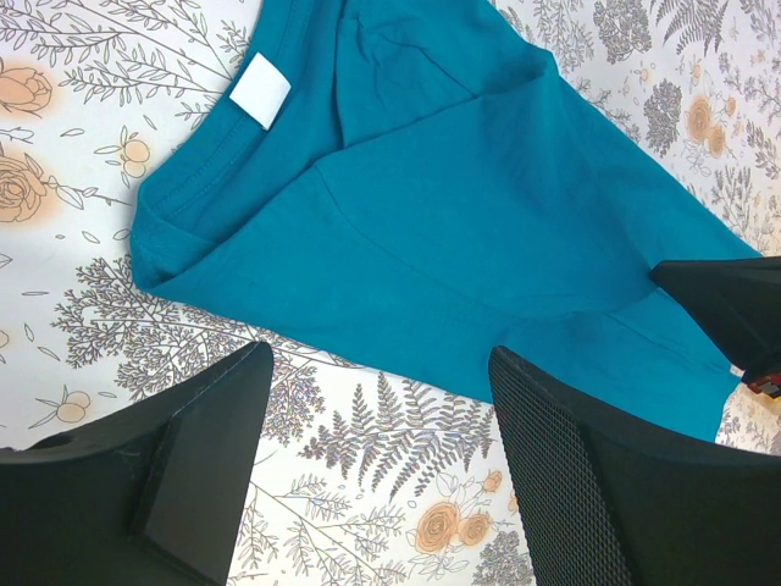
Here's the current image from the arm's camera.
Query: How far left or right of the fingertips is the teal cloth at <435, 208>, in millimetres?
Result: 33 mm right
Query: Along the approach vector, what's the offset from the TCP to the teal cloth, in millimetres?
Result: 145 mm
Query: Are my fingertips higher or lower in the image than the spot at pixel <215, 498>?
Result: higher
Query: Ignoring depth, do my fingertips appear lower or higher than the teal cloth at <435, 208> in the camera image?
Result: lower
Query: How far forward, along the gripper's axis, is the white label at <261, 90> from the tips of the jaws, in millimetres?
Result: 137 mm
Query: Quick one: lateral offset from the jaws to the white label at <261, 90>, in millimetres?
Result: 56 mm left
